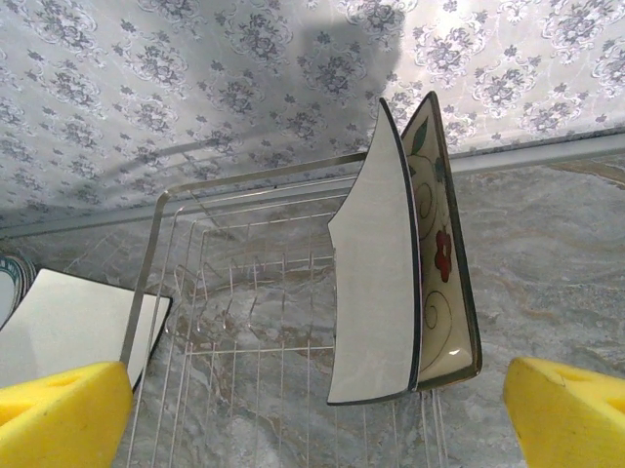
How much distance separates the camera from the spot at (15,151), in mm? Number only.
532
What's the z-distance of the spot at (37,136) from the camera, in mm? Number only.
501
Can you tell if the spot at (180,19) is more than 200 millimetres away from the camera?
Yes.
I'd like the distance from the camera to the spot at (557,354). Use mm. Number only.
377
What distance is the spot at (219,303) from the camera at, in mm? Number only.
517
